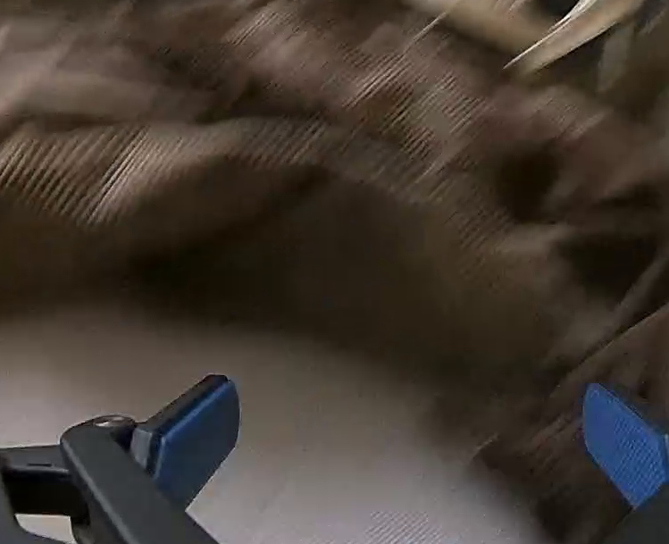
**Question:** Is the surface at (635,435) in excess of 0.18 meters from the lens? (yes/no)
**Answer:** No.

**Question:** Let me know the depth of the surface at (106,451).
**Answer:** ~0.087 meters.

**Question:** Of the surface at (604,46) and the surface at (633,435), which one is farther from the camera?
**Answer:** The surface at (604,46).

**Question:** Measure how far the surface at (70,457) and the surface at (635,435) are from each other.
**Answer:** ~0.084 meters.

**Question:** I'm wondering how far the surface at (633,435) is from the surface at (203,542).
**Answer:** ~0.069 meters.

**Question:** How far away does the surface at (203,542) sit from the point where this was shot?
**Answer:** ~0.067 meters.

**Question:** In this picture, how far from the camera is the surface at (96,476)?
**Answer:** ~0.079 meters.

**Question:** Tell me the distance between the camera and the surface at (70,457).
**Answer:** ~0.084 meters.

